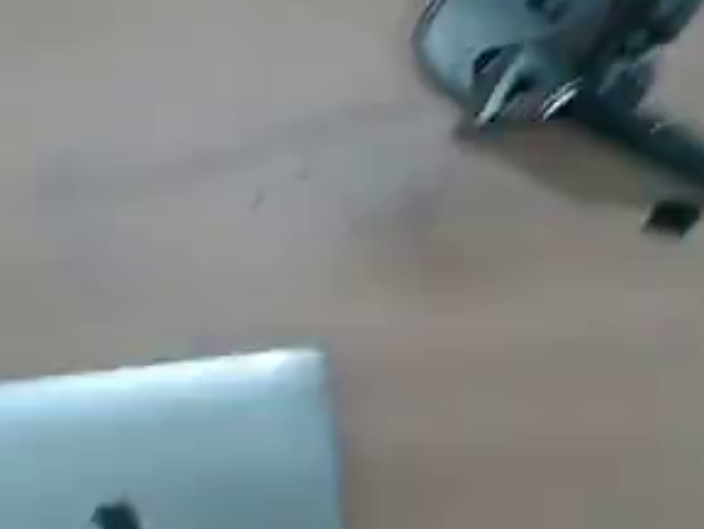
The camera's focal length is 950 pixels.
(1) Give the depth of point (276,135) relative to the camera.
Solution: 62.8 cm
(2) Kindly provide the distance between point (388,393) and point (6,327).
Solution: 26.2 cm
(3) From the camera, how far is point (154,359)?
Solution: 62.9 cm
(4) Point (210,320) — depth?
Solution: 63.1 cm
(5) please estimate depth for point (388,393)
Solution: 64.4 cm
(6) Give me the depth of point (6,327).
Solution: 62.0 cm
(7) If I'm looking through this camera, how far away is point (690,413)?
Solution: 66.2 cm
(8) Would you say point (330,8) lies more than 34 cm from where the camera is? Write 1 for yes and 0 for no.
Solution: 1
